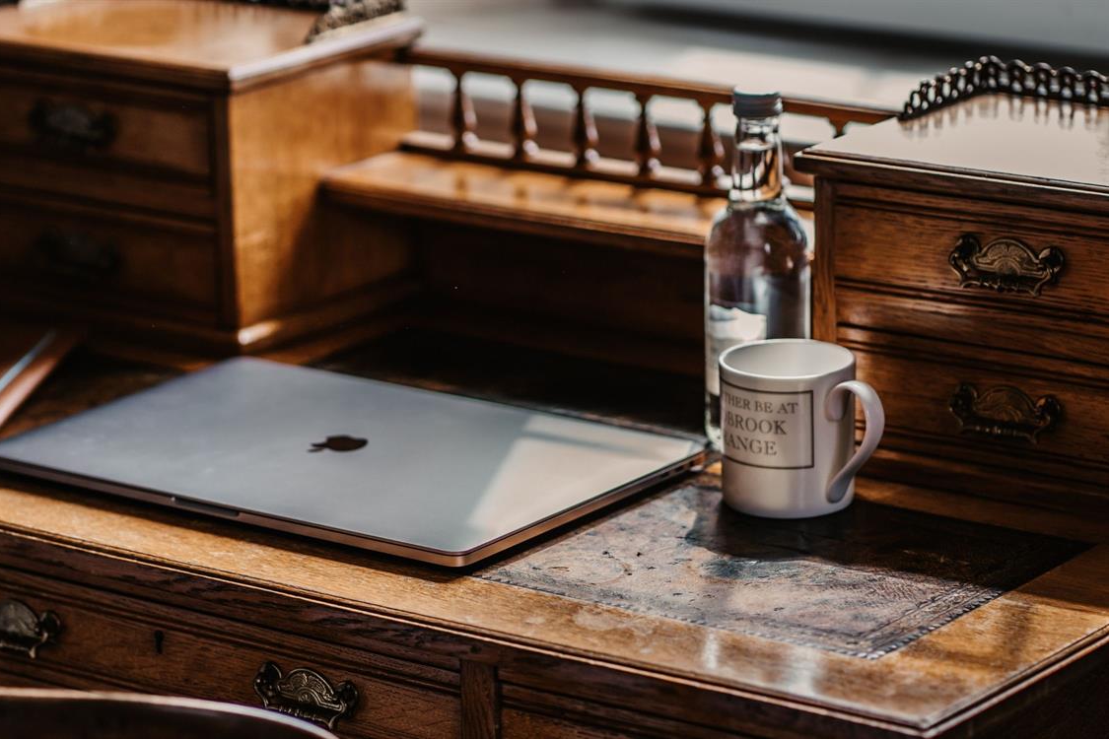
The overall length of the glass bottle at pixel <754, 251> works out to 20 cm.
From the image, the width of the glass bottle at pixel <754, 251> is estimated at 6 cm.
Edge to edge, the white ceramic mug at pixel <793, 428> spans 8 cm.
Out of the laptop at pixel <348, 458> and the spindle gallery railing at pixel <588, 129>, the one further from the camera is the spindle gallery railing.
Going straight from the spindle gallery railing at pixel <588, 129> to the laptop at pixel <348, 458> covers 37 cm.
